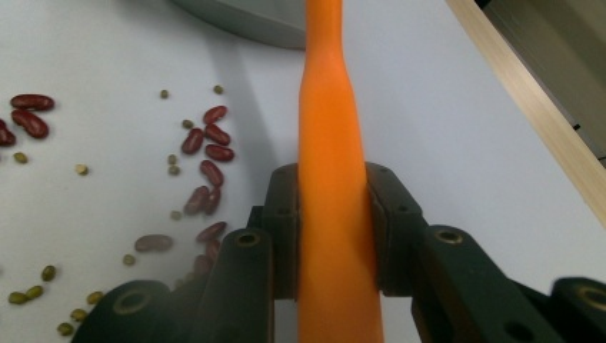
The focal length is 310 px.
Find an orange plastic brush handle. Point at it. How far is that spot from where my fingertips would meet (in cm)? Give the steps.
Where the fingertips would meet: pixel (326, 194), depth ≈ 11.2 cm
Orange plastic brush handle: pixel (339, 305), depth ≈ 7.4 cm
Forward = object depth − fingertip depth = 7.4 − 11.2 = -3.8 cm
Right of the fingertips ≈ 0.0 cm
Down from the fingertips ≈ 2.4 cm
Straight-line distance = √(forward² + right² + down²) = √((-3.8)² + 0.0² + 2.4²) = 4.5 cm
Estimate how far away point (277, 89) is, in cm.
20.2
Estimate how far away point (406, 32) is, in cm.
28.3
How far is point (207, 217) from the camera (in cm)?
14.7
